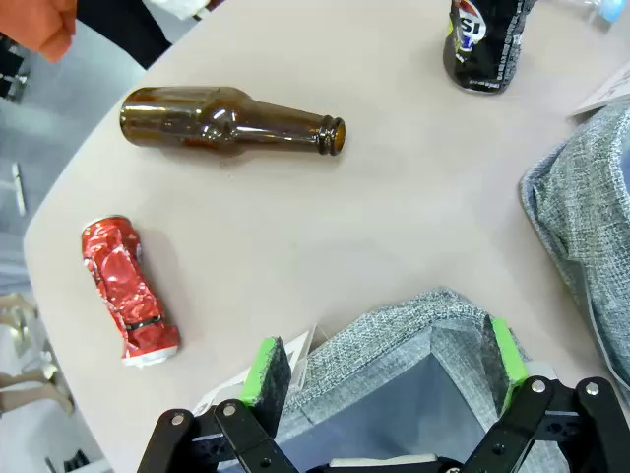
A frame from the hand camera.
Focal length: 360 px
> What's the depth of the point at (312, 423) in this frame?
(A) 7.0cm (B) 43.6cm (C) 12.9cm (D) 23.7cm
(D)
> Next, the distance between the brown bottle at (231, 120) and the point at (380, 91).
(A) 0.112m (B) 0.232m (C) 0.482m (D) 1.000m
(A)
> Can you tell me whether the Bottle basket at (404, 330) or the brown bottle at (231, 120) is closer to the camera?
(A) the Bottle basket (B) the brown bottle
(A)
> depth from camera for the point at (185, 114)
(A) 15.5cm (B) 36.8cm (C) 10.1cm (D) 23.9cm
(D)
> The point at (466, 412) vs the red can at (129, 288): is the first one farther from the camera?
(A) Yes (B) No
(B)
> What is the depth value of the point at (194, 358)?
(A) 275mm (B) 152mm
(A)
